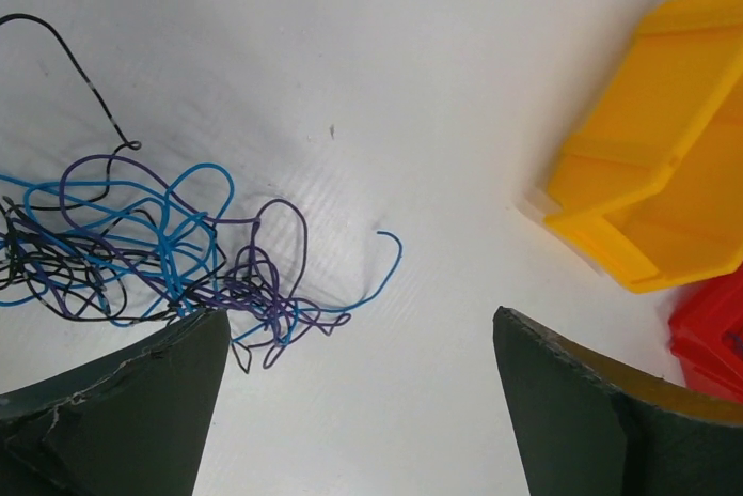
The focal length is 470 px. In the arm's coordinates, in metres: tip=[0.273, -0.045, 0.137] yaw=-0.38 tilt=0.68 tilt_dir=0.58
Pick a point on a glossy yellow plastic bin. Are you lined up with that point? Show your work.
Glossy yellow plastic bin: pixel (721, 154)
Where the gripper would land if lowered straight down: (271, 231)
Gap right in the picture ~ 0.320 m
Gap up in the picture ~ 0.031 m
Picture right, in the arm's axes = (cos(yaw), sin(yaw)) = (cos(-0.38), sin(-0.38)) = (0.929, -0.371)
Picture up, in the arm's axes = (-sin(yaw), cos(yaw)) = (0.371, 0.929)
Move = gap right * picture right + gap up * picture up = 0.320 * (0.929, -0.371) + 0.031 * (0.371, 0.929) = (0.309, -0.090) m
New position = tip + move = (0.273, -0.045) + (0.309, -0.090) = (0.582, -0.135) m
Length of the move = sqrt(0.309**2 + (-0.090)**2) = 0.322 m
Lined up (within 0.02 m)? 0.322 >= 0.02, so no
